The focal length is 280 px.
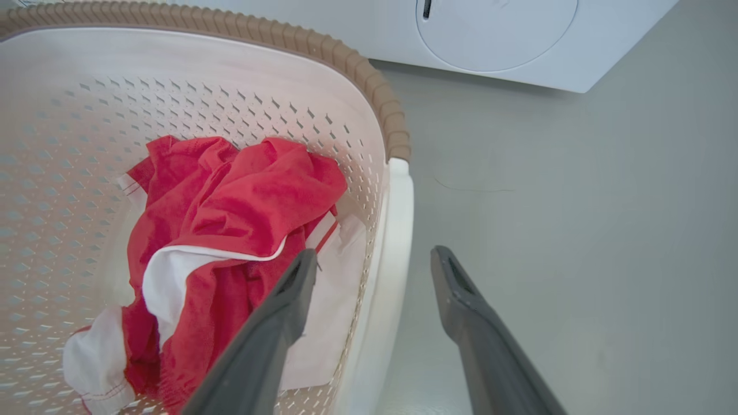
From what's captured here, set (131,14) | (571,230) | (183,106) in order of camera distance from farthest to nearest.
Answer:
(571,230) > (183,106) > (131,14)

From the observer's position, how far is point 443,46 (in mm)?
266

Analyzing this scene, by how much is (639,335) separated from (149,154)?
44.6 cm

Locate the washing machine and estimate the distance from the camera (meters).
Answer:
(518, 35), 0.236 meters

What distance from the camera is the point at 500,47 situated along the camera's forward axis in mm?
252

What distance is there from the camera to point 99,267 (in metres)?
0.230

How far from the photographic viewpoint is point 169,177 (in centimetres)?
22.7

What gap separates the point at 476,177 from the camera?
0.275 metres

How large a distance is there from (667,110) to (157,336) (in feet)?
1.592

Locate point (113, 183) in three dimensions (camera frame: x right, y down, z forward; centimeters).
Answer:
(-21.7, -4.0, 23.4)

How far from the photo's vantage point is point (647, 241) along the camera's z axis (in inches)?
9.78

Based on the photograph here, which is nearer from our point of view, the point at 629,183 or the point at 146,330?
the point at 146,330

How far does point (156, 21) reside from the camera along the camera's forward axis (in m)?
0.155

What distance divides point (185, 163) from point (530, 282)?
1.007ft

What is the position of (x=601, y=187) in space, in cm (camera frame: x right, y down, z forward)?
(21.8, -4.1, 26.4)

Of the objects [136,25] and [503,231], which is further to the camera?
[503,231]

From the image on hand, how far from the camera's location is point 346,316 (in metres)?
0.191

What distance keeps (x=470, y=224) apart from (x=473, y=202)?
0.072 feet
